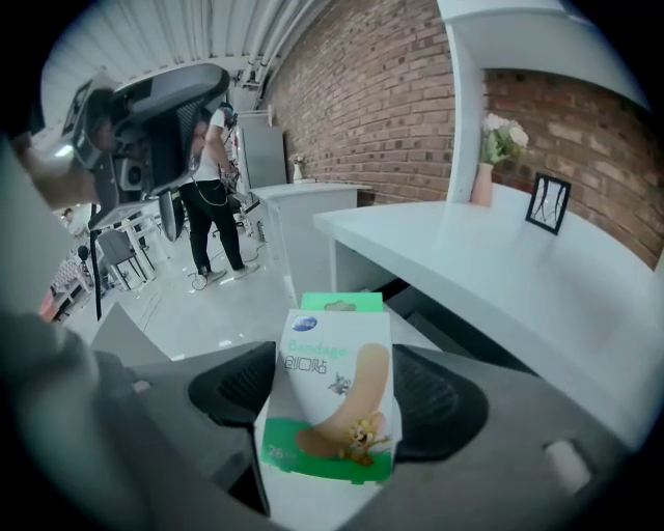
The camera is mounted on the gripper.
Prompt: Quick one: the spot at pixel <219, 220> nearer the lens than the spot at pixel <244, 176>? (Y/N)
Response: Y

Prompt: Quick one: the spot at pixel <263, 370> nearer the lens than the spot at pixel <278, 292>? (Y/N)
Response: Y

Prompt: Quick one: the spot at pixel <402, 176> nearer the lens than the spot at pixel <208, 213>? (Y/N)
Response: Y

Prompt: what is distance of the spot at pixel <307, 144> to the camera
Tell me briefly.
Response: It's about 54.3 in away.

